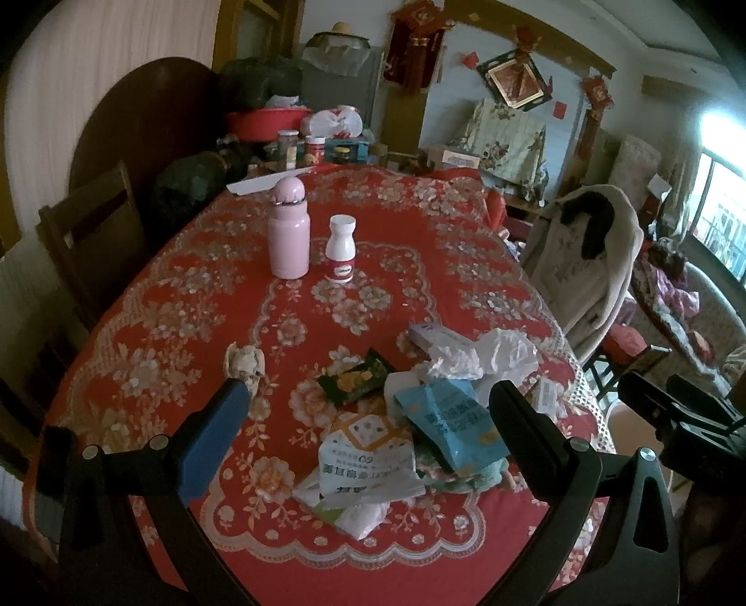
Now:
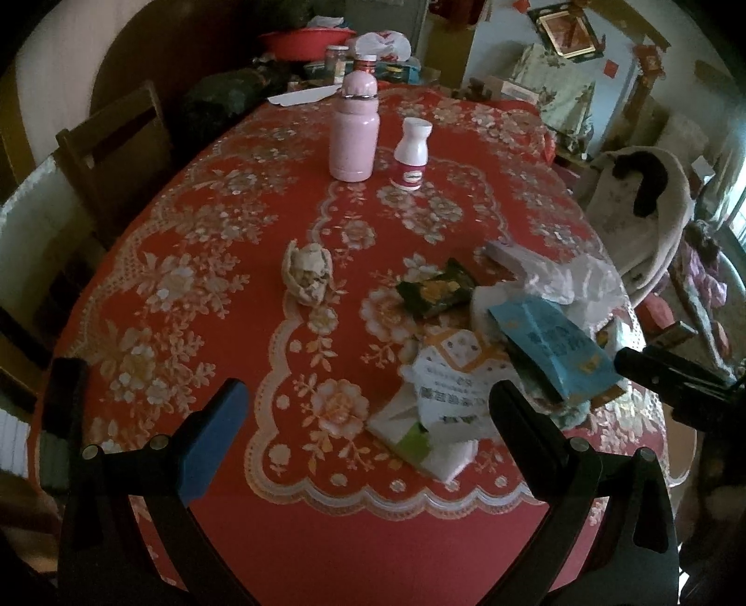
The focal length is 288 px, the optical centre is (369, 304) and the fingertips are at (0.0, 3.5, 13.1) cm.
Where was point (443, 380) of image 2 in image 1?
[345, 458]
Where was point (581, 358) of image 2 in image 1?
[478, 431]
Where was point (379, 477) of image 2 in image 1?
[304, 533]
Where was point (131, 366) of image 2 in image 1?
[111, 440]
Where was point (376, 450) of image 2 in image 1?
[301, 512]
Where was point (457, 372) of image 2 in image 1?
[360, 451]
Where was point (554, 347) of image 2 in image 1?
[452, 423]
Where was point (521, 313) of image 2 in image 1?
[423, 396]
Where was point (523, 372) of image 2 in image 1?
[424, 448]
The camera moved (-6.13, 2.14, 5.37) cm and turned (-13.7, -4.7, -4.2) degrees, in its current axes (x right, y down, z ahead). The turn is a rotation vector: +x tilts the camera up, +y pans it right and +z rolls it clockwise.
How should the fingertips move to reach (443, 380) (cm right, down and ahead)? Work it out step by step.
In image 1: (345, 458)
Lens distortion: too large to triangulate
Estimated depth ~ 19.5 cm
Right of the camera ~ 5.3 cm
Down from the camera ~ 5.4 cm
Offset = (right, down, depth) - fingertips = (5.3, 5.4, 19.5) - (0.0, 3.5, 13.1) = (5.3, 1.9, 6.4) cm
Is that point where the fingertips would close? no
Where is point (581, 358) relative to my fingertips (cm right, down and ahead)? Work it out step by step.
In image 1: (478, 431)
Lens distortion: too large to triangulate
Estimated depth ~ 18.6 cm
Right of the camera ~ 17.4 cm
Down from the camera ~ 4.4 cm
Offset = (right, down, depth) - fingertips = (17.4, 4.4, 18.6) - (0.0, 3.5, 13.1) = (17.4, 0.9, 5.5) cm
Is that point where the fingertips would close? no
